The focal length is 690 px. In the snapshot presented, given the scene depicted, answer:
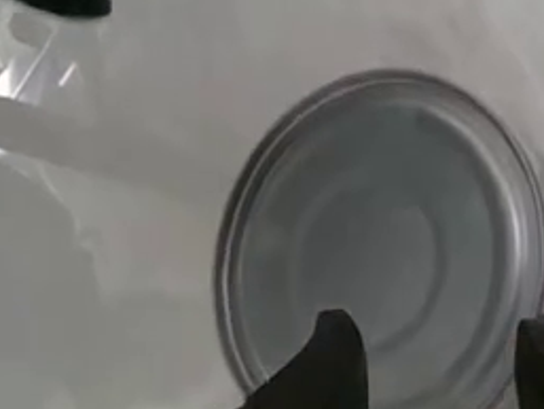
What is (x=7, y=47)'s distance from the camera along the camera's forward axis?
0.349 m

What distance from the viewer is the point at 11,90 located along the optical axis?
0.337 metres

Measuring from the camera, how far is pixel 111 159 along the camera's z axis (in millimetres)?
275

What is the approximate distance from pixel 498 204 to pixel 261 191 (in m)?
0.055

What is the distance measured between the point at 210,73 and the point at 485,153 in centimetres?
14.1

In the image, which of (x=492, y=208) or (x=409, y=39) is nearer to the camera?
(x=492, y=208)

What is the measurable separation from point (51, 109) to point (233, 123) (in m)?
0.113

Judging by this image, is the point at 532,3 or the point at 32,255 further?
the point at 32,255

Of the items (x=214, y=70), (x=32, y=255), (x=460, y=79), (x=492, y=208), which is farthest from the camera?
(x=32, y=255)

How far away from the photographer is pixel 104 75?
288 mm

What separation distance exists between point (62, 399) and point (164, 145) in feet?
0.331

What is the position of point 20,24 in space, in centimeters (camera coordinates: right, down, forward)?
(-11.6, -8.4, 34.5)

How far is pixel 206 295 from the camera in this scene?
0.739 feet

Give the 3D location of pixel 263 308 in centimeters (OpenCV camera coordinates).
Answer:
(-0.1, 2.2, 14.8)

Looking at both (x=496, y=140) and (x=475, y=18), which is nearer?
(x=496, y=140)

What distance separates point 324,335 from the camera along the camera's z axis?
0.097m

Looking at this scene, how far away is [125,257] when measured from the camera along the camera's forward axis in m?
0.255

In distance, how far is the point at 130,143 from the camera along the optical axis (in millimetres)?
268

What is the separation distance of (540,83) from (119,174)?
0.536 feet

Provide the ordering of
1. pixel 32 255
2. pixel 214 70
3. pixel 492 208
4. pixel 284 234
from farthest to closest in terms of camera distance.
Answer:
pixel 32 255 → pixel 214 70 → pixel 284 234 → pixel 492 208

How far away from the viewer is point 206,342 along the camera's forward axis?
219 millimetres

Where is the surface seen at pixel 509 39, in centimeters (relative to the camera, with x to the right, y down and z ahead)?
(6.1, -4.3, 17.0)

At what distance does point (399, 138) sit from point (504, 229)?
0.094 ft
